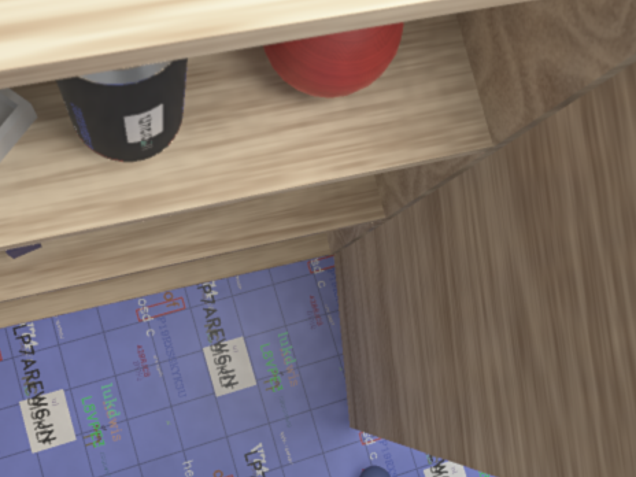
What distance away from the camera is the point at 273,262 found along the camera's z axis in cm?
84.9

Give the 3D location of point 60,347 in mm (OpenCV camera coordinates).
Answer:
(-305, 129, 785)

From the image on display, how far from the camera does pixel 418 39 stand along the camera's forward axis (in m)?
0.45

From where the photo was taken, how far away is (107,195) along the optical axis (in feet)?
1.28

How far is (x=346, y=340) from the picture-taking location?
839 millimetres

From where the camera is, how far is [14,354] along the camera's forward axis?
0.77 metres

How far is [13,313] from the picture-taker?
769 millimetres

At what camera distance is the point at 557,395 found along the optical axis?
0.40 metres

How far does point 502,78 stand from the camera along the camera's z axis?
16.82 inches

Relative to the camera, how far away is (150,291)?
2.654ft
